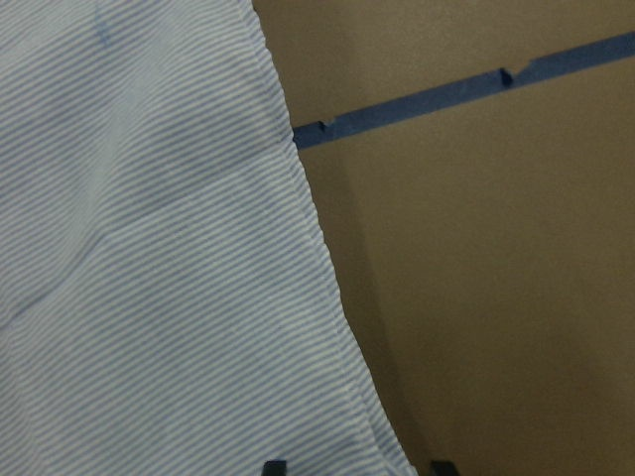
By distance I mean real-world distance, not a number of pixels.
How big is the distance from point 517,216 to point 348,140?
0.068 m

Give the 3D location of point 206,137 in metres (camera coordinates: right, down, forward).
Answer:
(-0.039, -0.035, 0.162)

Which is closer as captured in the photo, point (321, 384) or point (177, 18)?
point (321, 384)

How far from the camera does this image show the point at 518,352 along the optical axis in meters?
0.155

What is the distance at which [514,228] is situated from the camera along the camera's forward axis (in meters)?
0.164

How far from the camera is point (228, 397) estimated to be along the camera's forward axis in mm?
150

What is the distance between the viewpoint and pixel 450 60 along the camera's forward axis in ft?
0.595

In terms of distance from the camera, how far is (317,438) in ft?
0.467

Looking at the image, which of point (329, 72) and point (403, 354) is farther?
point (329, 72)

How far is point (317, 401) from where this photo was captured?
0.144 meters

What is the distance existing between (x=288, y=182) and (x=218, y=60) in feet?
0.166

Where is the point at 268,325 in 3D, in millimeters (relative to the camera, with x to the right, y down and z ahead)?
(-17, 30, 153)

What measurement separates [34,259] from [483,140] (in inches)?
6.83

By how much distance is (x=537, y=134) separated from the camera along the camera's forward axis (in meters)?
0.171

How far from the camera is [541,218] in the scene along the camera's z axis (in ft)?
0.538

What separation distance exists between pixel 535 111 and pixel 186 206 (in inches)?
5.28

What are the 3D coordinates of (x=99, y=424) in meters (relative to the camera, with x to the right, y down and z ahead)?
(-0.072, 0.062, 0.150)

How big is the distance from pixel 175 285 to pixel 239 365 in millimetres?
35

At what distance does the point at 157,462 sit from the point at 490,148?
15.9 cm

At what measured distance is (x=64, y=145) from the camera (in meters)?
0.177
